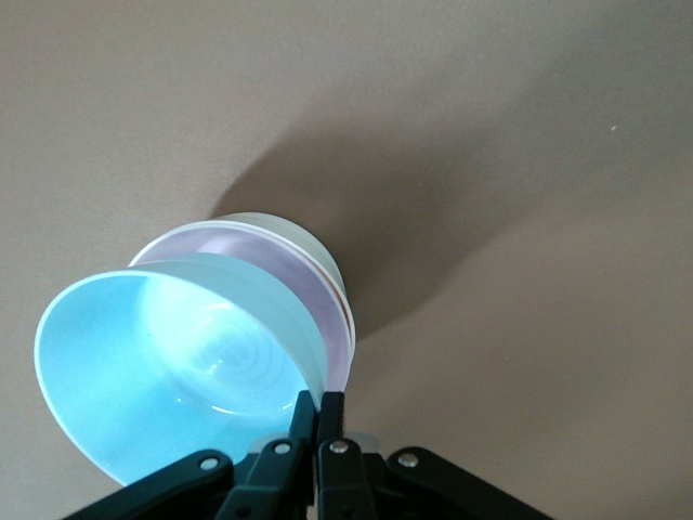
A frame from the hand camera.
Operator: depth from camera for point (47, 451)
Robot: Maybe 33.3 cm.
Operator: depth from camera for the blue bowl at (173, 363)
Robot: Maybe 21.2 cm.
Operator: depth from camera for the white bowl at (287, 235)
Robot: Maybe 21.6 cm.
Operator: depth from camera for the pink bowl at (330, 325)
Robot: Maybe 21.5 cm.
